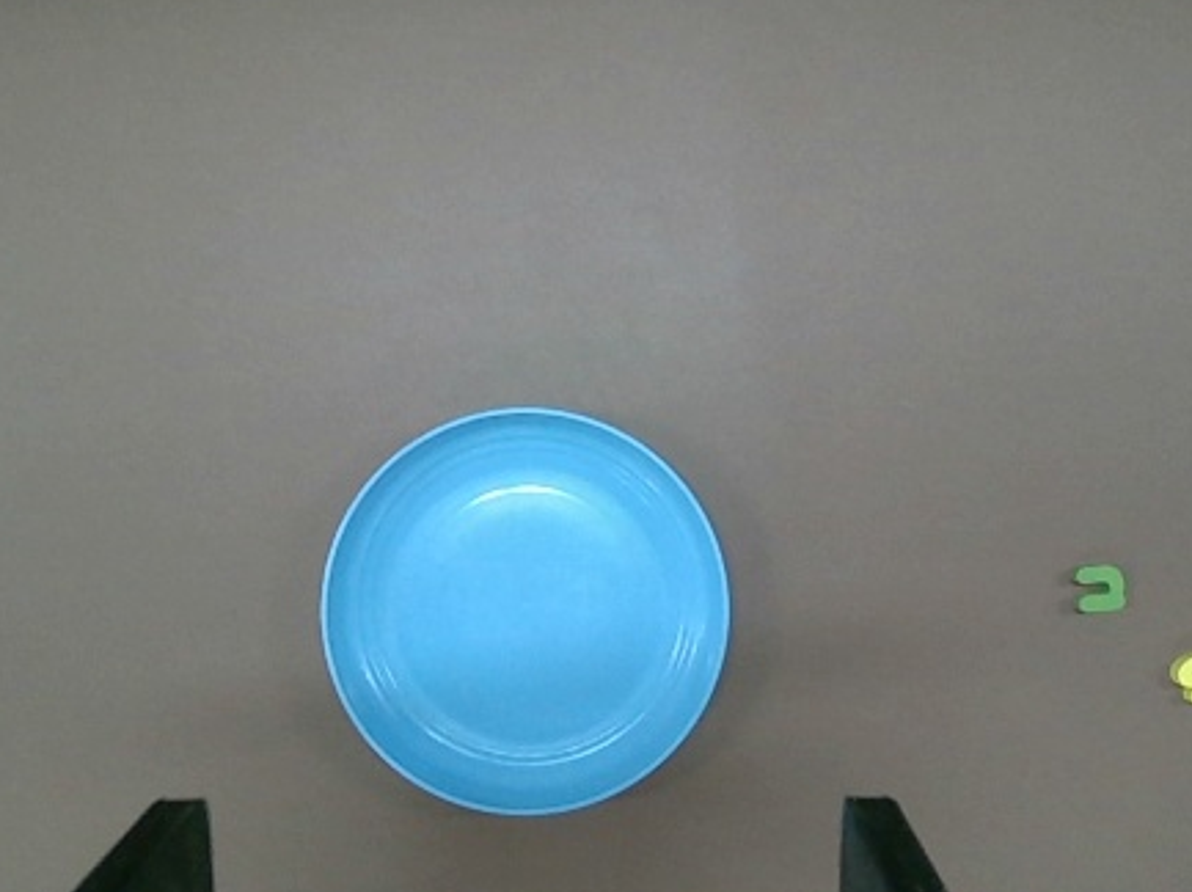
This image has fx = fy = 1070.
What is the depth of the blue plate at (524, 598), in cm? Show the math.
Physical size: about 19.9 cm
Edge pixels: (323, 611), (728, 611)
Size in pixels = 728 - 323 = 405 px
Distance = focal length * physical size / size in pixels = 1070 * 19.9 / 405 = 52.6 cm
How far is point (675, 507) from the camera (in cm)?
53.2
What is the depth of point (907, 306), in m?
0.554
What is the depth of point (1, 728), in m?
0.539
